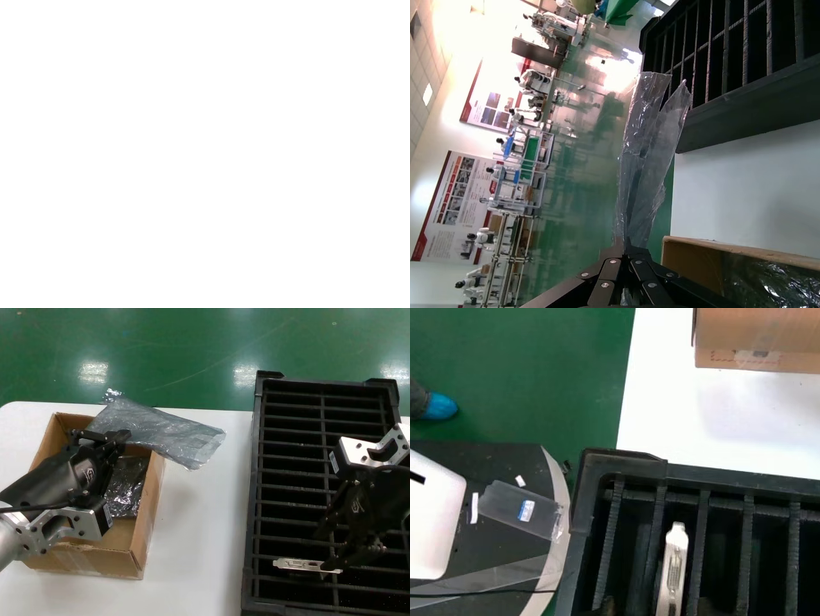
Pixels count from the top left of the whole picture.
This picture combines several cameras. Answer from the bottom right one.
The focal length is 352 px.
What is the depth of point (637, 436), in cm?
48.2
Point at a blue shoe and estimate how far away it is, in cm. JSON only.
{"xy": [434, 405], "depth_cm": 129.1}
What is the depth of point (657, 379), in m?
0.507
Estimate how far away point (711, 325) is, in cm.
41.8
